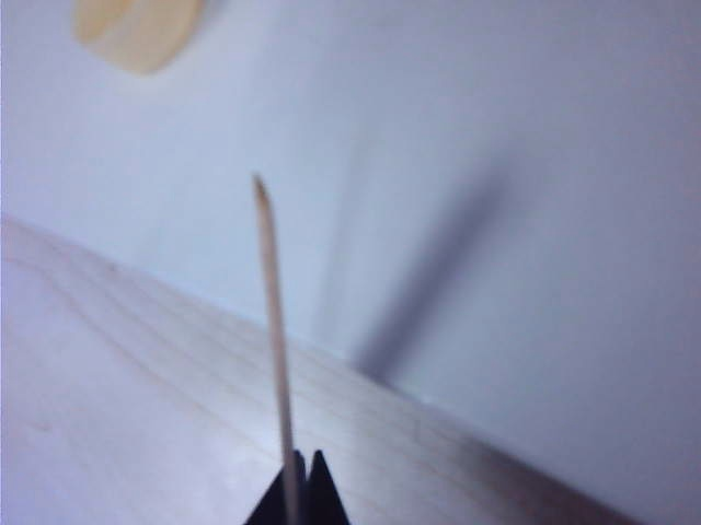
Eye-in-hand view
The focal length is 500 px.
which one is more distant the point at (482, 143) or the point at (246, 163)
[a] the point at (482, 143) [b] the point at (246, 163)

[b]

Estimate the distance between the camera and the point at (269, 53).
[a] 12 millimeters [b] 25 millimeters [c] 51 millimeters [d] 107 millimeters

[d]

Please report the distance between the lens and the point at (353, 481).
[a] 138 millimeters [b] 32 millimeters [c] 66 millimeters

[a]

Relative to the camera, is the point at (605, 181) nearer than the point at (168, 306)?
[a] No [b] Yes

[b]

